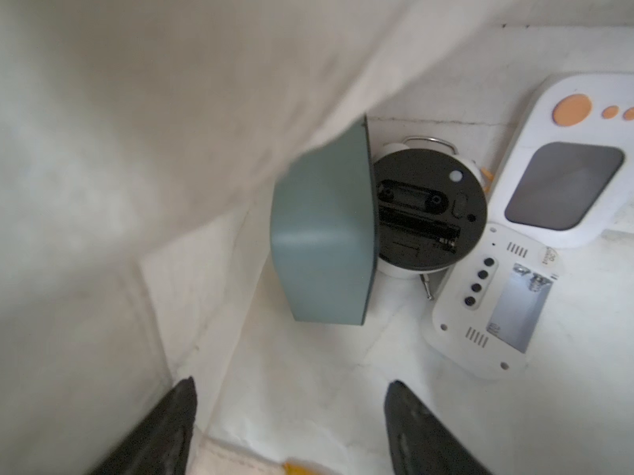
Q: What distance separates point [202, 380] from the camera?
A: Approx. 18.1 cm
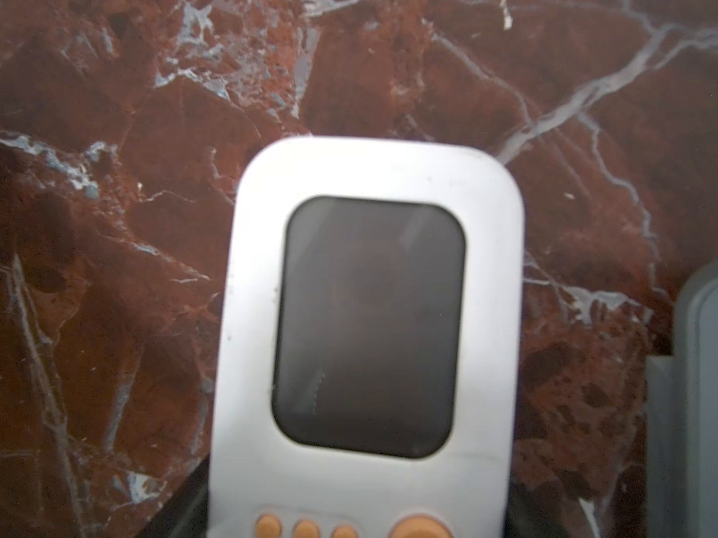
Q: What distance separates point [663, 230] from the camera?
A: Approx. 11.1 cm
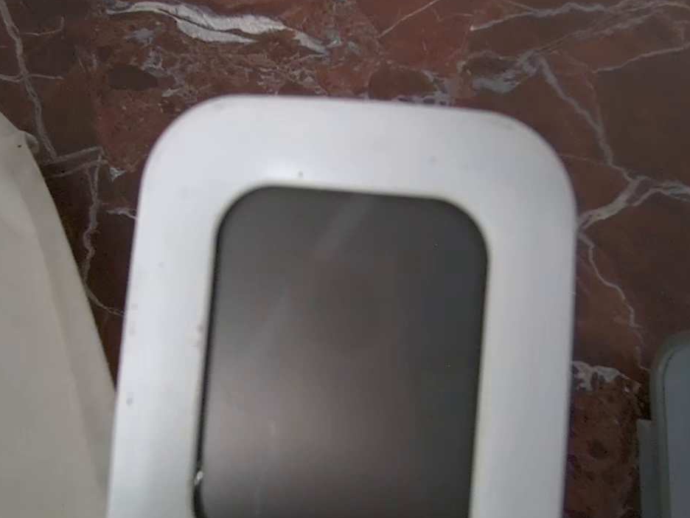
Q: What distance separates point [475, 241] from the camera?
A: Approx. 7.3 cm
